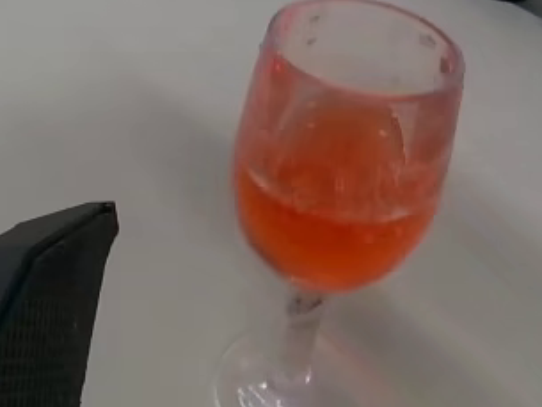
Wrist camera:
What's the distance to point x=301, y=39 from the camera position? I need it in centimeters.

21.4 centimeters.

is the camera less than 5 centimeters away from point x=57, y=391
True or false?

False.

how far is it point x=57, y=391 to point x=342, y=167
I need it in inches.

5.2 inches.

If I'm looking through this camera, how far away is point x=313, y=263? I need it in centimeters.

22.1 centimeters.

